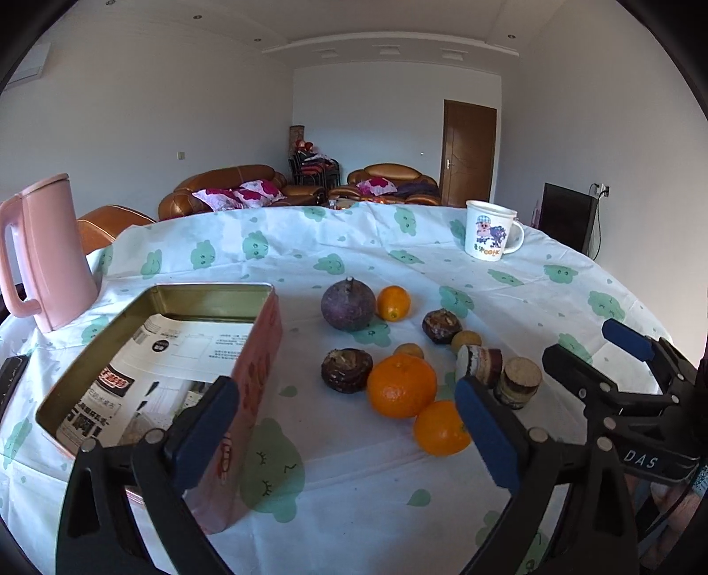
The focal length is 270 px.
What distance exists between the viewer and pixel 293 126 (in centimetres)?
400.8

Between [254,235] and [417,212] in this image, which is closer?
[254,235]

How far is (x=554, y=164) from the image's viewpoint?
1.813 metres

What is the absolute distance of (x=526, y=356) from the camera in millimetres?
217

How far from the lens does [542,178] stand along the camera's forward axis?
6.953ft

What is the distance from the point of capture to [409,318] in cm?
27.9

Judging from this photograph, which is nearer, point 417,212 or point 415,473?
point 415,473

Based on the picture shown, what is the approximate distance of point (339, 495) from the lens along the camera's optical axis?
0.401 feet

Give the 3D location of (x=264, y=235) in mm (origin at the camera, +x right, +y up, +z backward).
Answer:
(-139, 113, -436)

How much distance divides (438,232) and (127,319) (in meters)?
0.524

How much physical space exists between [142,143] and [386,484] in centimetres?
296.0

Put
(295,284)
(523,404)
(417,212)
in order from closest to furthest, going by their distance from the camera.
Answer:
(523,404), (295,284), (417,212)

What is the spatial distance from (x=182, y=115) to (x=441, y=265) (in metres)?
3.152

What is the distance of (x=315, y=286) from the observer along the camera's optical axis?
336 millimetres

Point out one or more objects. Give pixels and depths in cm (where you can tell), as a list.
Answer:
- small oval orange fruit [392,303]: 26.0 cm
- tin [261,354]: 18.6 cm
- tablecloth [354,508]: 11.5 cm
- tall pink plastic kettle [44,252]
- white cartoon mug [488,237]: 42.0 cm

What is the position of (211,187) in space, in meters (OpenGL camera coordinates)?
(-1.413, 1.206, -2.403)

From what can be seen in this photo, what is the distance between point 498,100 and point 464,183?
1.674m

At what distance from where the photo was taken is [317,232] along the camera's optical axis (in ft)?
1.499
